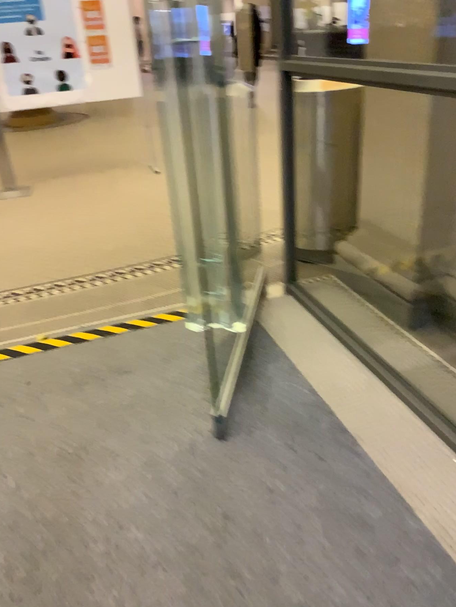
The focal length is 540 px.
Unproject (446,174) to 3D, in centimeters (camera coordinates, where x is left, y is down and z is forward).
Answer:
(-95, -56, 234)

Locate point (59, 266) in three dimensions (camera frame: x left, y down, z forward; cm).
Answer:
(110, -24, 355)

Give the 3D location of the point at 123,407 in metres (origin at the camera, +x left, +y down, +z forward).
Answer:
(0.41, 0.41, 2.16)

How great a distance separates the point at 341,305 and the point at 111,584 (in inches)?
69.3

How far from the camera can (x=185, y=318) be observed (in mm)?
2768

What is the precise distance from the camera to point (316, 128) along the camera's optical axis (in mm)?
2959

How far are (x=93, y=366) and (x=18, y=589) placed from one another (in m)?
1.09

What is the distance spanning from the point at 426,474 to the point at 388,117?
5.17ft

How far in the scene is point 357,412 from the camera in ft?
6.62

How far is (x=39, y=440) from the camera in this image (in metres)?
2.03

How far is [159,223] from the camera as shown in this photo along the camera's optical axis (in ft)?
13.7

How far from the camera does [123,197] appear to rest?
193 inches

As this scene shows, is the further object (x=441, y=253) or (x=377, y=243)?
(x=377, y=243)

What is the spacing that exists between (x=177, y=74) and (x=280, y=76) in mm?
1165

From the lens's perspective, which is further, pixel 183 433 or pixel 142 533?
pixel 183 433

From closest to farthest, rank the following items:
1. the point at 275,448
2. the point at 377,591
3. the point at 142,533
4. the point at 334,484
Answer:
the point at 377,591, the point at 142,533, the point at 334,484, the point at 275,448

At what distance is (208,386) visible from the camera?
2.24 m

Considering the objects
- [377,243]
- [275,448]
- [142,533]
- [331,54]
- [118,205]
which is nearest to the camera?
[142,533]

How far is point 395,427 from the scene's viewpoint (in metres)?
1.93

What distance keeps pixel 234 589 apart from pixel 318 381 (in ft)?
3.15

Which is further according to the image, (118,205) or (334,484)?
(118,205)

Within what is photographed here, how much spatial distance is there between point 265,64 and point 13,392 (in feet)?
6.27

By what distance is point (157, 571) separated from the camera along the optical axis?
149 centimetres
